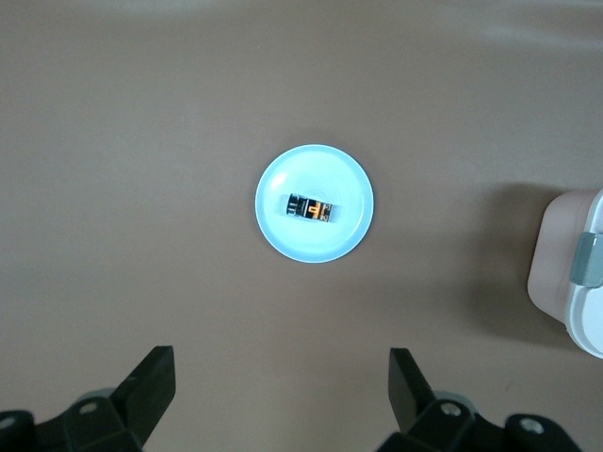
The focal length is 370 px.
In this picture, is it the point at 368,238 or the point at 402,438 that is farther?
the point at 368,238

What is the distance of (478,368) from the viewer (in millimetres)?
610

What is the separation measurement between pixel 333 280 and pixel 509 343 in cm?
31.4

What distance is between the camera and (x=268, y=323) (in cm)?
61.1

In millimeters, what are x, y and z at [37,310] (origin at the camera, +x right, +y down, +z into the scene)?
(-456, 137, 618)

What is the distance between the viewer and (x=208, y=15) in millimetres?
570

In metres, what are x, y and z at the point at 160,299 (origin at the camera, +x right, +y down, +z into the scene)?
(-0.242, 0.118, 0.612)

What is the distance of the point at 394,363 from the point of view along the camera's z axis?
13.9 cm

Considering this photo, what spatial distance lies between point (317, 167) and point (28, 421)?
0.514 metres

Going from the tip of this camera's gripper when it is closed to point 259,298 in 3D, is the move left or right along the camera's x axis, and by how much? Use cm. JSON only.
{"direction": "left", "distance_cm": 6.4}

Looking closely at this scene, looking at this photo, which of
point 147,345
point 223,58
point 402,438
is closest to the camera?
point 402,438

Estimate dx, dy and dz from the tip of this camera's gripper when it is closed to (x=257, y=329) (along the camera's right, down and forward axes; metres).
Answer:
(-0.068, 0.104, 0.448)

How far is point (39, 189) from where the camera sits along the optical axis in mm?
599

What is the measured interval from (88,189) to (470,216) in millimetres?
627

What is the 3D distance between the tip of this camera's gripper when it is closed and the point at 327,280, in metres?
0.442

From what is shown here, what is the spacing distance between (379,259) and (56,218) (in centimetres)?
54.0

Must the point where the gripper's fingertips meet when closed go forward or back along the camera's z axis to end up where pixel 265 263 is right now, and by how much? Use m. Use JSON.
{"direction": "forward", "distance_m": 0.438}

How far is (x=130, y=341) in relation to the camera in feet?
2.033

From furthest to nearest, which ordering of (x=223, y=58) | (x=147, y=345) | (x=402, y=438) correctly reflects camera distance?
1. (x=147, y=345)
2. (x=223, y=58)
3. (x=402, y=438)

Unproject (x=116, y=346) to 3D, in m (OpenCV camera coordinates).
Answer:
(-0.322, 0.199, 0.621)

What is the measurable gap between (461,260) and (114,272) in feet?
1.888

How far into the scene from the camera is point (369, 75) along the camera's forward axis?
1.878ft

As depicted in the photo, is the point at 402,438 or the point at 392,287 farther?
the point at 392,287

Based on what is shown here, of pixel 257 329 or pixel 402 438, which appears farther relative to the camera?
pixel 257 329

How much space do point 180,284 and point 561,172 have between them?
64.5cm

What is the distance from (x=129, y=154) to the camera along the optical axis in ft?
1.940

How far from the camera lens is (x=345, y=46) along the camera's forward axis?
569 mm
